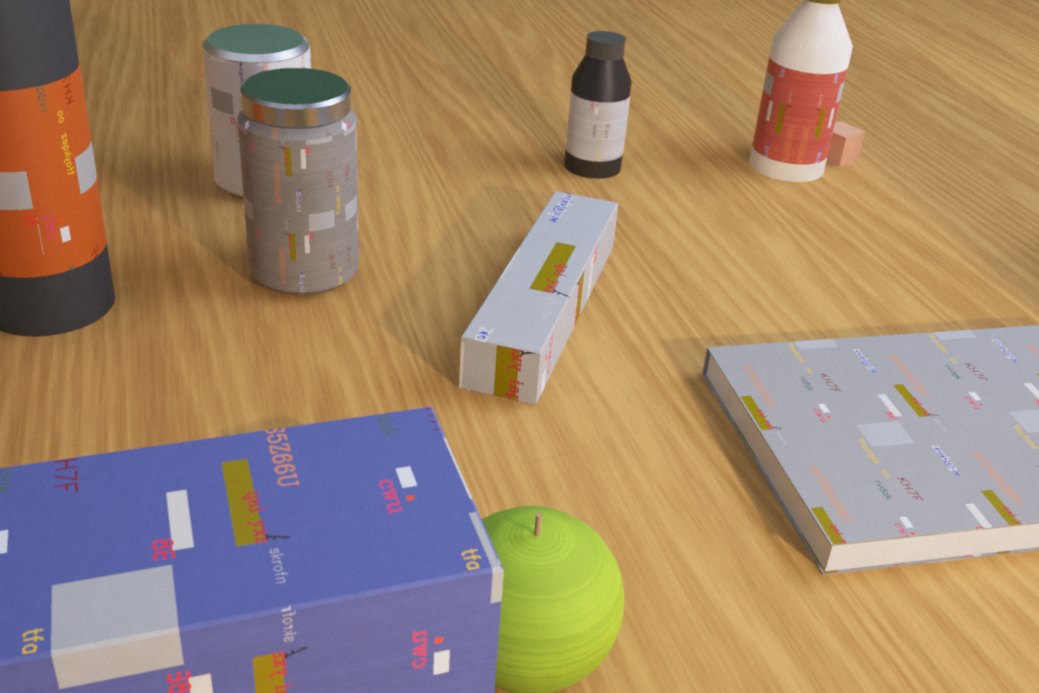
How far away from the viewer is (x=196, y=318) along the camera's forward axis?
0.688 m

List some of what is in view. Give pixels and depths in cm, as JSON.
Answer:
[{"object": "bottle", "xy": [598, 108], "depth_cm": 86.3}, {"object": "jar", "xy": [299, 179], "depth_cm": 66.8}]

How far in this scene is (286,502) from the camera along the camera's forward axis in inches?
10.15

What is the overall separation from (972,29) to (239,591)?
4.234ft

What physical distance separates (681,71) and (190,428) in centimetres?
69.6

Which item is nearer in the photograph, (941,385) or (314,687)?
(314,687)

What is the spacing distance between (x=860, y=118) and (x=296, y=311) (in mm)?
600

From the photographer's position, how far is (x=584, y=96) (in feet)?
2.831

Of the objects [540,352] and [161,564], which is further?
[540,352]

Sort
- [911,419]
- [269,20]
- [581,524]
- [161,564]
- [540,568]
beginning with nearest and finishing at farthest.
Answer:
1. [161,564]
2. [540,568]
3. [581,524]
4. [911,419]
5. [269,20]

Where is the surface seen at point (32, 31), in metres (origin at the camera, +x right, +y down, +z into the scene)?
(-0.248, -0.161, 0.575)

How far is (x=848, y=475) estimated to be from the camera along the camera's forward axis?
22.43 inches

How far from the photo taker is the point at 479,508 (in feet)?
1.839

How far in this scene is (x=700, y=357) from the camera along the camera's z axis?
68.8cm

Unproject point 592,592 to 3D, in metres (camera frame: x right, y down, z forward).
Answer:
(0.028, 0.095, 0.436)

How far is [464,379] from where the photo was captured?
2.100 ft

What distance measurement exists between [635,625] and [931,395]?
0.798 feet

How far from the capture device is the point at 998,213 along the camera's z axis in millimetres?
889
